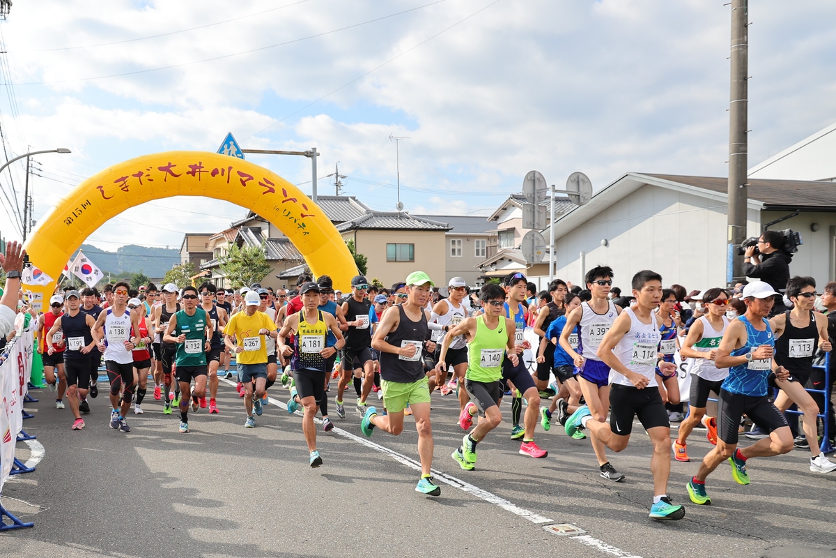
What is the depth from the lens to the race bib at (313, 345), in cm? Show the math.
Edges: (300, 343), (324, 343)
Real span parallel to the image plane ≈ 28.1 cm
Apparent span = 324 - 300 = 24 px
Focal length ≈ 640 px
Distance from the camera = focal length × real span / apparent span = 640 × 28.1 / 24 = 749.3 cm
